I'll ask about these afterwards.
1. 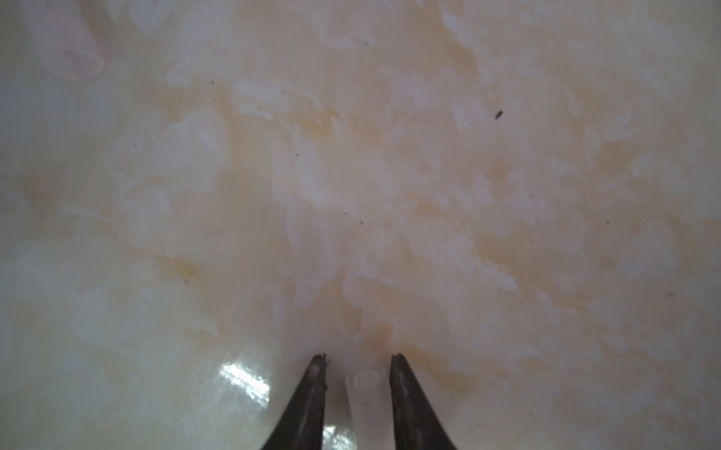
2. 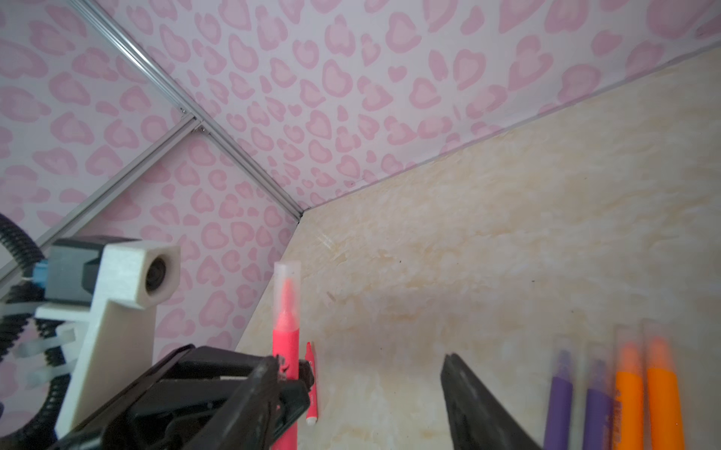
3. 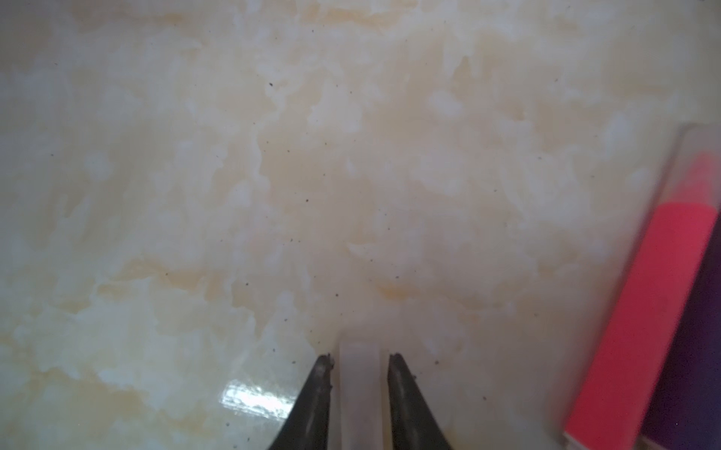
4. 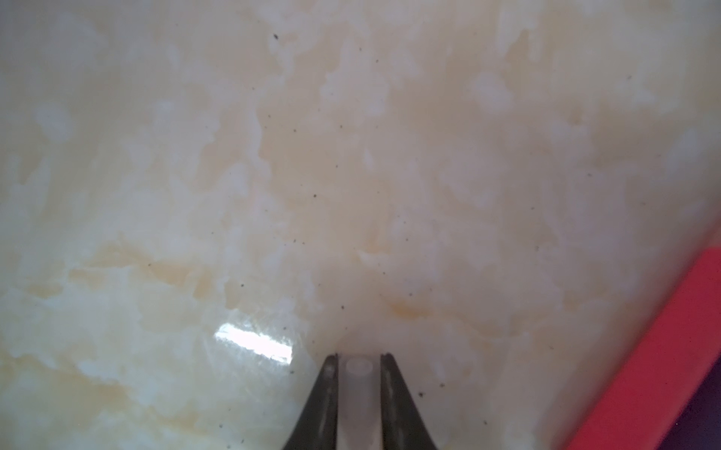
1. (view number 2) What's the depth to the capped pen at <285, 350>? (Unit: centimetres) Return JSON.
{"value_cm": 14.0}
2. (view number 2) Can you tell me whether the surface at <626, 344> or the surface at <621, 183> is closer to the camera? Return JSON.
{"value": "surface at <626, 344>"}
